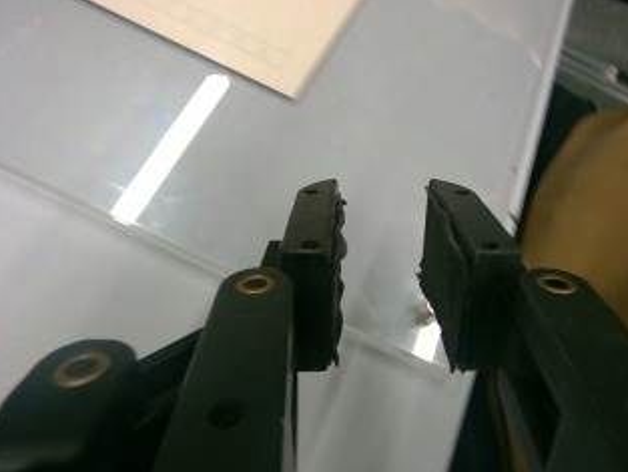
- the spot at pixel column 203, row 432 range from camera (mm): 50
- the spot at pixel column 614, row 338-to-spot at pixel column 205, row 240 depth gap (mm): 80
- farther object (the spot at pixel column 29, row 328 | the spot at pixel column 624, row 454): spot at pixel column 29, row 328
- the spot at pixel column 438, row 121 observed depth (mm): 172
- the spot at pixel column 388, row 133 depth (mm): 166
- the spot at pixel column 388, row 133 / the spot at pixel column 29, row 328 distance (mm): 130
